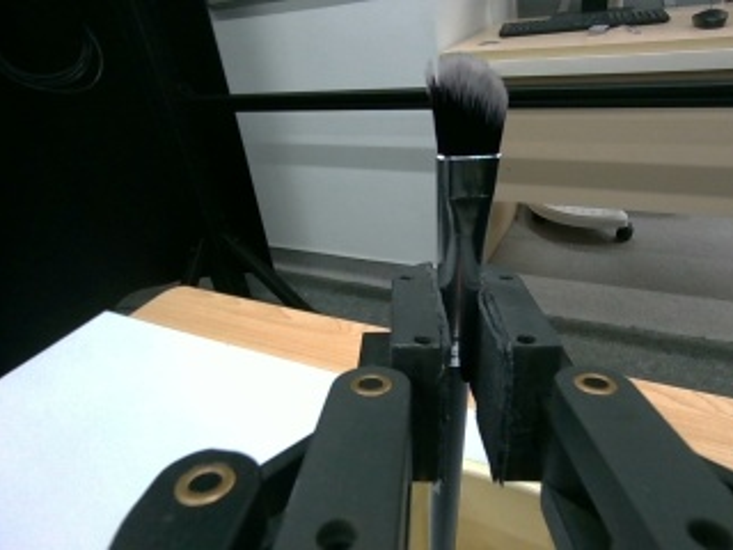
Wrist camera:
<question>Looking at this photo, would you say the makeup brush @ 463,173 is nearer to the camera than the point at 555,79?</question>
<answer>yes</answer>
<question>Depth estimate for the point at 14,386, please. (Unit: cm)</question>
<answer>~53.0 centimeters</answer>
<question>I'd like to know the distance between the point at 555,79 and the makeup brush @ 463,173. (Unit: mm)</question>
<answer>~1259 millimeters</answer>
